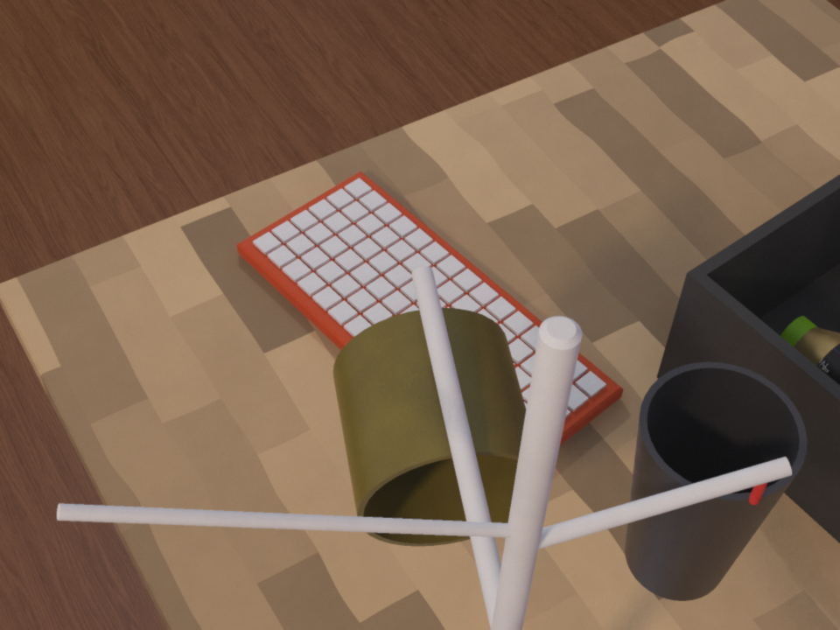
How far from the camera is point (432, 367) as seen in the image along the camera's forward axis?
57.6 cm

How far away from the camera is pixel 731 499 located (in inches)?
18.42

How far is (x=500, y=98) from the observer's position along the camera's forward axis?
3.753 feet

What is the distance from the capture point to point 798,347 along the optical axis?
0.93 metres

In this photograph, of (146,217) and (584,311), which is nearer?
(584,311)

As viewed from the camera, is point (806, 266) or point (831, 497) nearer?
point (831, 497)

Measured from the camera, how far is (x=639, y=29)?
7.175 ft

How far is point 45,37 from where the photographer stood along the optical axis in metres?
2.13

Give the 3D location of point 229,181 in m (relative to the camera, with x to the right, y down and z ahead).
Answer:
(-0.292, -0.205, 1.923)

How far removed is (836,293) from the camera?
1001 mm

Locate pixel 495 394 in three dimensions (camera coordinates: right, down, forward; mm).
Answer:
(36, 37, 591)

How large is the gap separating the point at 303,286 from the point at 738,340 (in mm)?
333

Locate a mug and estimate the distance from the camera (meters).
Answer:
(414, 423), 0.574 meters

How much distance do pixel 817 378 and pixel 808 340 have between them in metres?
0.13

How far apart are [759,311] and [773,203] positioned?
0.457 ft

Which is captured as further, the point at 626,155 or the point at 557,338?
the point at 626,155

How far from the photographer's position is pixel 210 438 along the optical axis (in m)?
0.90

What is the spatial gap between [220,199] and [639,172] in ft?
1.19
